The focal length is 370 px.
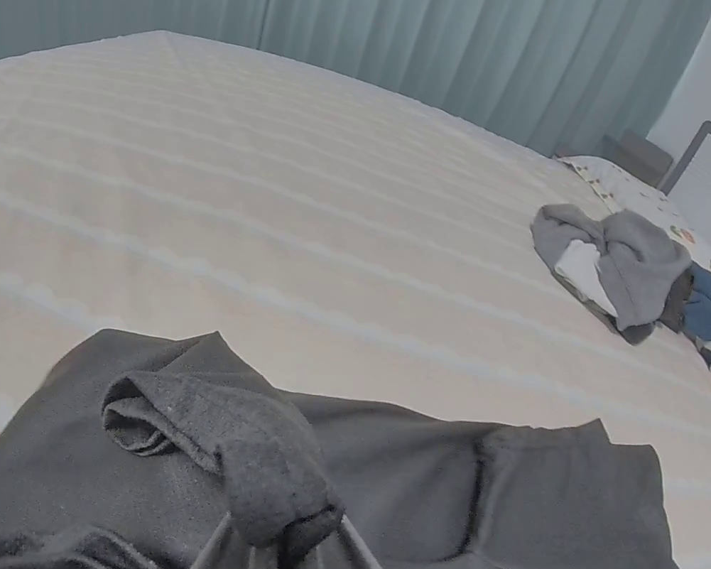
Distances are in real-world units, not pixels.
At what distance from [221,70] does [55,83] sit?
14.82 inches

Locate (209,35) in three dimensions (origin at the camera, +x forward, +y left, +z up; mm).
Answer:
(1296, 564, 1055)

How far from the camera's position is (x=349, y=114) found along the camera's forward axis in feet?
2.329

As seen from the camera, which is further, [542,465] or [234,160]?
[234,160]

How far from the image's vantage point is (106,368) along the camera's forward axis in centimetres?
14.6

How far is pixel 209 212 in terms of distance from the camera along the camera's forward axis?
30.6 cm

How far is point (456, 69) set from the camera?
136.1 cm

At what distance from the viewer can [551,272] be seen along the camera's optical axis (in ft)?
1.558

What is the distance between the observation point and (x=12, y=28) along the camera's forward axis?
1150 millimetres

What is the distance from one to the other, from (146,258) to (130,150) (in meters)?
0.189

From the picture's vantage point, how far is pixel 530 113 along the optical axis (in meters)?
1.444

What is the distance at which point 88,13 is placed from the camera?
1183 mm

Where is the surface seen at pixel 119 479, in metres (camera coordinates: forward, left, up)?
(0.110, 0.087, -0.075)

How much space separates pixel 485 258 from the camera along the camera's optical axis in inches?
16.78

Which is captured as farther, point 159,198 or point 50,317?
point 159,198

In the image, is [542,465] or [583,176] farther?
[583,176]

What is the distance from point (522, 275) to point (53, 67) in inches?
34.78

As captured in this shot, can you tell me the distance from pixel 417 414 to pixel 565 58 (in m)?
1.676

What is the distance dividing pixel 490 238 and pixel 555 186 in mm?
578

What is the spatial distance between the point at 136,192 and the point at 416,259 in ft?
0.897

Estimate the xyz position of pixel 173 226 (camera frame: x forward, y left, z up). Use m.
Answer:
(0.276, 0.147, 0.049)

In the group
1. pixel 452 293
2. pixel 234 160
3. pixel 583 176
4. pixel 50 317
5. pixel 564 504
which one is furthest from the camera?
pixel 583 176

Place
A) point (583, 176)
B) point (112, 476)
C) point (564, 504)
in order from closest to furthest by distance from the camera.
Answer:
point (112, 476) < point (564, 504) < point (583, 176)
